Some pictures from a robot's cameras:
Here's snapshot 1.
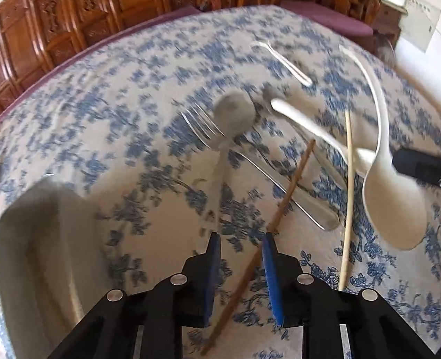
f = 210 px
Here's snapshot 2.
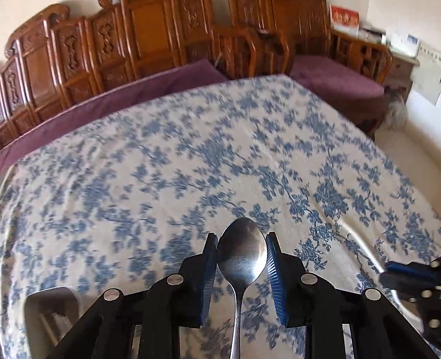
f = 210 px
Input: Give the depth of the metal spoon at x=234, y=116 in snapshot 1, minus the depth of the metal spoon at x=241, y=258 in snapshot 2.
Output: 3.5 inches.
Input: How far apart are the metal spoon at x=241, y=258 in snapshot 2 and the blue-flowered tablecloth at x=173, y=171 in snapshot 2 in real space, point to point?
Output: About 10.2 inches.
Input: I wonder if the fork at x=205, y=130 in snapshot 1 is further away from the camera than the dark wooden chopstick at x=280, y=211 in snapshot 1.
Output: Yes.
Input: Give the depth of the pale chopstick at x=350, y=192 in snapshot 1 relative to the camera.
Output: About 6.6 inches.
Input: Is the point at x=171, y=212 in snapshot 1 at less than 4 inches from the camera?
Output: No.
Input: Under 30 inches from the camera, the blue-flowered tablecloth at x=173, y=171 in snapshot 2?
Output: Yes.
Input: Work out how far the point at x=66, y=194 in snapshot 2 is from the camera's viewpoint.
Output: About 13.5 inches.
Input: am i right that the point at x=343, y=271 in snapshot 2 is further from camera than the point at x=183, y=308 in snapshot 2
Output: Yes.
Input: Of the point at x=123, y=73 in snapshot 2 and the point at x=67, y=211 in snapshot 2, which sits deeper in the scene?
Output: The point at x=123, y=73 in snapshot 2.
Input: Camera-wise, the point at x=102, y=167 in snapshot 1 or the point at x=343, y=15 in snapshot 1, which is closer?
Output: The point at x=102, y=167 in snapshot 1.
